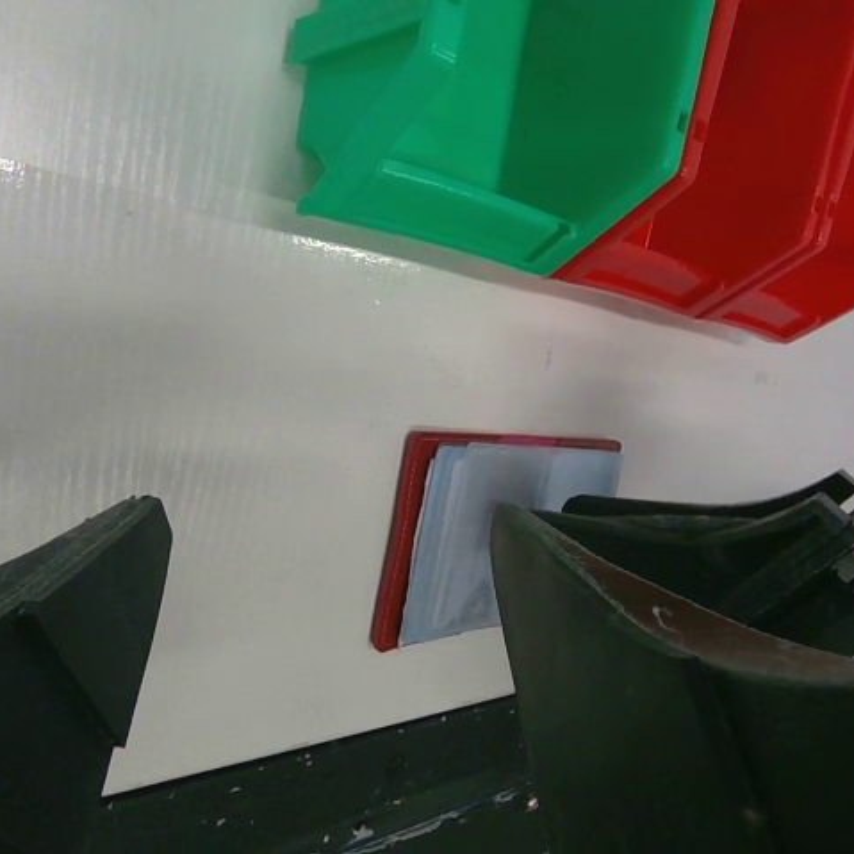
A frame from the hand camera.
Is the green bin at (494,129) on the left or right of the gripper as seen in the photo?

right

